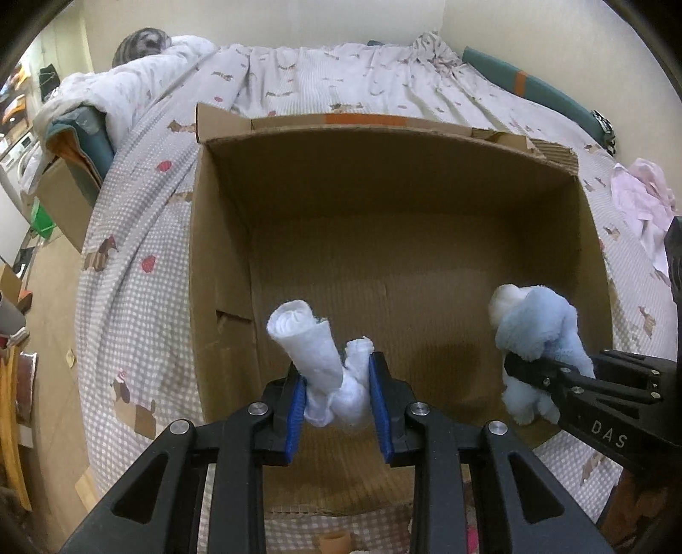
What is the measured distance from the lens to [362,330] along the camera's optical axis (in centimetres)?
20.0

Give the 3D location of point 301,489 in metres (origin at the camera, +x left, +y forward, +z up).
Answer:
(0.019, 0.106, -0.103)

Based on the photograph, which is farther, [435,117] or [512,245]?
[435,117]

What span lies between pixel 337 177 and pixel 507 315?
0.449ft

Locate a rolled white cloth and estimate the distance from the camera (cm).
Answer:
(315, 349), 9.2 cm

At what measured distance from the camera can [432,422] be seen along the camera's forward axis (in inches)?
2.69

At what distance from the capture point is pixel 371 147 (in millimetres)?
129

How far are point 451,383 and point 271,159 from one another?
20.8 cm

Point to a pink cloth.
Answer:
(643,200)

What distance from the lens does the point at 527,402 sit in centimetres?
12.0

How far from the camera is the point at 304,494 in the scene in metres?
0.101

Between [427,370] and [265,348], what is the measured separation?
0.423 feet

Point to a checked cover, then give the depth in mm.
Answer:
[140,238], 256 mm

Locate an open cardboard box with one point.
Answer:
(221,238)

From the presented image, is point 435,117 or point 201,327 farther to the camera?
point 435,117

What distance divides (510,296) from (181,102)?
631 mm

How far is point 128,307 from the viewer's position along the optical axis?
0.210 metres

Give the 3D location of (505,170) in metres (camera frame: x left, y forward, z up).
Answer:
(-0.123, 0.150, 0.088)

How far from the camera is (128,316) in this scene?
0.675 ft

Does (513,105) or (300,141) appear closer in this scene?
(300,141)

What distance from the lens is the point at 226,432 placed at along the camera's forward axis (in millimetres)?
63
